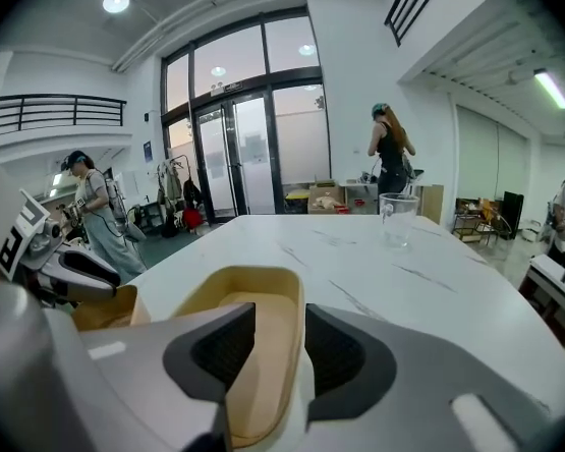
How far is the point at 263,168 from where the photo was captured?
2754mm

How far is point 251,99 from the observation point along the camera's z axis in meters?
2.354

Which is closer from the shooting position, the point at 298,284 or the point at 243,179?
the point at 298,284

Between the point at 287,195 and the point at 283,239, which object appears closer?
the point at 283,239

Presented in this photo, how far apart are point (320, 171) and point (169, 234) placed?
10.636ft

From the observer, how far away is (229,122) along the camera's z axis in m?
2.578

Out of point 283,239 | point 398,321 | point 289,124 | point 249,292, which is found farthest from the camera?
point 289,124

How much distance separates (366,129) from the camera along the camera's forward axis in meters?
2.004

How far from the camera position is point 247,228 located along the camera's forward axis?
1.542 ft

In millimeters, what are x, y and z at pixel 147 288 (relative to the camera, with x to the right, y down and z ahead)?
(-244, 111, 211)

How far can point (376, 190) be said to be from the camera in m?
1.895

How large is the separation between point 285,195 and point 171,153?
2963 mm

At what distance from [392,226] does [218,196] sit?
131.45 inches

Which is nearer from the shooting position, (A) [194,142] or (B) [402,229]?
(B) [402,229]

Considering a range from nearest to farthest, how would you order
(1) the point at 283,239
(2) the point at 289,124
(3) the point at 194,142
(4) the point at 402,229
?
(4) the point at 402,229, (1) the point at 283,239, (2) the point at 289,124, (3) the point at 194,142

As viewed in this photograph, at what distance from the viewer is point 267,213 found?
119.03 inches

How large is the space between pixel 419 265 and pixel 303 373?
0.818 ft

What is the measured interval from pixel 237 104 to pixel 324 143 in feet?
5.853

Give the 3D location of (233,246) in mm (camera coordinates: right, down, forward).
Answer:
(-116, 49, 353)

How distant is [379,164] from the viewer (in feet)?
6.909

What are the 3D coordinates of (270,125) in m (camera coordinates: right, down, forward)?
(-0.209, -1.763, 2.450)

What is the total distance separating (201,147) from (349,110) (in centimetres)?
288.0

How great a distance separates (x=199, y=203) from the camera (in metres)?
2.889
